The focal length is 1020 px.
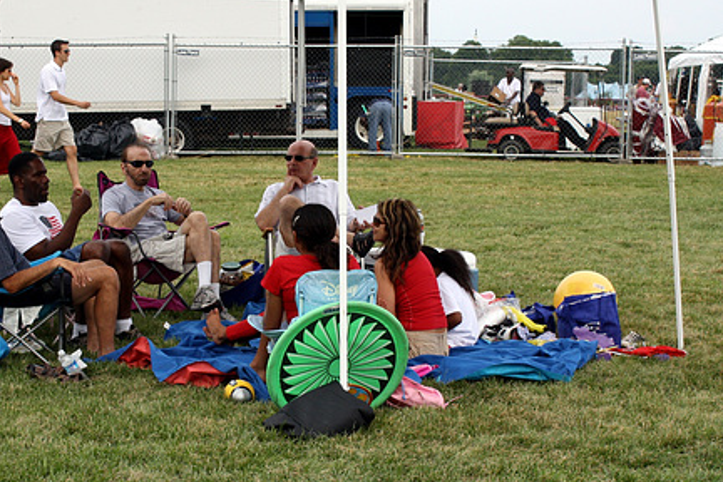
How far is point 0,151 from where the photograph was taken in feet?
26.9

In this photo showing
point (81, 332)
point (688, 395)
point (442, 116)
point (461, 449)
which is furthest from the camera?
point (442, 116)

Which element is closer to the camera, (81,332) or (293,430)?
(293,430)

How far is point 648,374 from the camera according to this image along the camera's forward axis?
5.28m

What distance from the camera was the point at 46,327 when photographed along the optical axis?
612 cm

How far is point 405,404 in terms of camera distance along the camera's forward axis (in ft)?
15.2

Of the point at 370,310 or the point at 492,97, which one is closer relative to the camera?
the point at 370,310

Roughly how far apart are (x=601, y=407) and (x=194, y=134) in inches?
603

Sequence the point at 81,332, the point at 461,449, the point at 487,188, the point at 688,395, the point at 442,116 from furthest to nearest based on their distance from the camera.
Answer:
1. the point at 442,116
2. the point at 487,188
3. the point at 81,332
4. the point at 688,395
5. the point at 461,449

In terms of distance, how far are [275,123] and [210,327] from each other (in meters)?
14.3

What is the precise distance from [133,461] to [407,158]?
14913mm

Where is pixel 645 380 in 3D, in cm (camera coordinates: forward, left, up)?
(517, -141, -70)

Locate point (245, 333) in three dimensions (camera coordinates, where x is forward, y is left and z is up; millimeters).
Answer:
(5299, 607, -485)

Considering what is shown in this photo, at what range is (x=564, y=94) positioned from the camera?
896 inches

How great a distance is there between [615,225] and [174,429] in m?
7.54

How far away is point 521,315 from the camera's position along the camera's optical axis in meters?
6.10

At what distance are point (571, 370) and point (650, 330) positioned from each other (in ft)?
4.65

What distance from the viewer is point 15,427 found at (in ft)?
13.8

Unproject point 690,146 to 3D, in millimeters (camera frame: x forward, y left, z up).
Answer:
(20678, -6456, 1852)

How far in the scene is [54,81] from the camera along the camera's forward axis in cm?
1206

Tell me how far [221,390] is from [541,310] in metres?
2.40

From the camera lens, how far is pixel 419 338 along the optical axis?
5.20 metres

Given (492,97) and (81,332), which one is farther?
(492,97)
